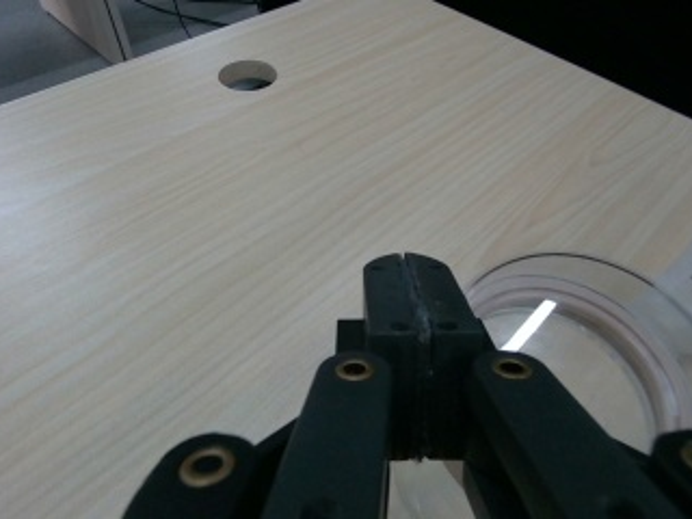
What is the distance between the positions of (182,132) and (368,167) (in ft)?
0.46

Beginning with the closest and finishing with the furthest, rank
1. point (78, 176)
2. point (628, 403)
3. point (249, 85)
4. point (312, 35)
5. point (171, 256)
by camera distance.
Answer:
point (628, 403)
point (171, 256)
point (78, 176)
point (249, 85)
point (312, 35)

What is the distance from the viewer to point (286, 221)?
300 mm

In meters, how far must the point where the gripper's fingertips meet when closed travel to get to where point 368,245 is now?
0.18

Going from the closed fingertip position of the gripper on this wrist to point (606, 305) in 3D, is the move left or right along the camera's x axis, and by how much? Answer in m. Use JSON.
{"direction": "right", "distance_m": 0.110}

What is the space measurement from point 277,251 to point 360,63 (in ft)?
0.76

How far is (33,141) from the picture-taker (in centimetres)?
33.4

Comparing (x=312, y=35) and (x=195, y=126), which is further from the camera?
(x=312, y=35)

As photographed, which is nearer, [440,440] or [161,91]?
[440,440]

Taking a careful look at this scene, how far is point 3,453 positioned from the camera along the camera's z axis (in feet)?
0.68

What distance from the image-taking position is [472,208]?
31.5 centimetres

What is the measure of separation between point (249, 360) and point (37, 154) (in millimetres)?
220

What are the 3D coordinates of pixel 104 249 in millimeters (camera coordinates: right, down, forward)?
(-140, -6, 279)

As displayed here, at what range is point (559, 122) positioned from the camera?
386 mm

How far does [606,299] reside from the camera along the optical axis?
21.9 centimetres

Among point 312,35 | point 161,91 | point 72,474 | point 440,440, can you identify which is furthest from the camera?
point 312,35

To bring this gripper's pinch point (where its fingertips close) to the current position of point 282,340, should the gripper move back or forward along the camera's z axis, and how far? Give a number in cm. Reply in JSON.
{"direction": "forward", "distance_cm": 13.4}

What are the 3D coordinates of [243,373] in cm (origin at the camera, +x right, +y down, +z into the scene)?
(-5.1, 5.6, 23.5)

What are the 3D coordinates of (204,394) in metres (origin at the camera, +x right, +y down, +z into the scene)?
(-0.068, 0.065, 0.227)

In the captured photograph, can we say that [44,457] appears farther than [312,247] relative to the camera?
No

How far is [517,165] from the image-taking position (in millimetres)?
346

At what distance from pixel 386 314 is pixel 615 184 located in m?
0.32

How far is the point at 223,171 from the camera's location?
32.6 cm

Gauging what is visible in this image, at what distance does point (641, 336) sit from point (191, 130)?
31.7cm

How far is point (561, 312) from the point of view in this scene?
222 millimetres

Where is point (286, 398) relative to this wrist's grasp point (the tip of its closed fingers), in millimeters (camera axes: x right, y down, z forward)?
(-43, 60, 115)
